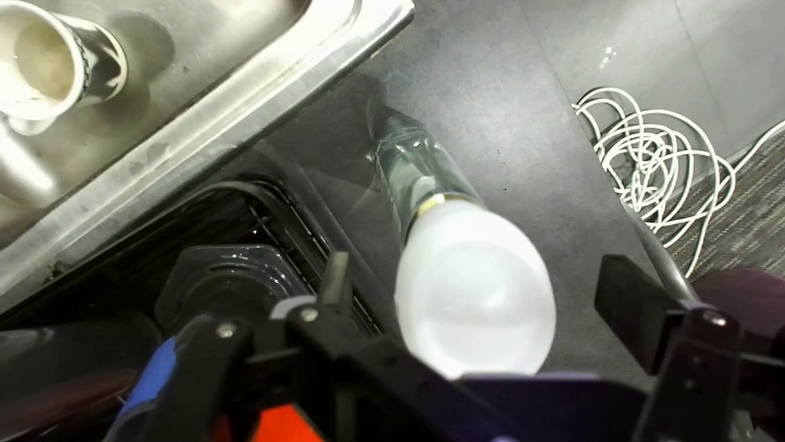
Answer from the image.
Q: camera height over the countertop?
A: 33.4 cm.
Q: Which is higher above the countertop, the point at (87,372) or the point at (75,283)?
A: The point at (87,372).
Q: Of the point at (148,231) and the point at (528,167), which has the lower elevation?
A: The point at (528,167).
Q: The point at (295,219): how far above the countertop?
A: 4.2 cm.
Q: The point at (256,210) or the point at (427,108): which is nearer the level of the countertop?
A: The point at (427,108).
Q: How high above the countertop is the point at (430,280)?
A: 21.6 cm.
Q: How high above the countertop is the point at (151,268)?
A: 4.4 cm.
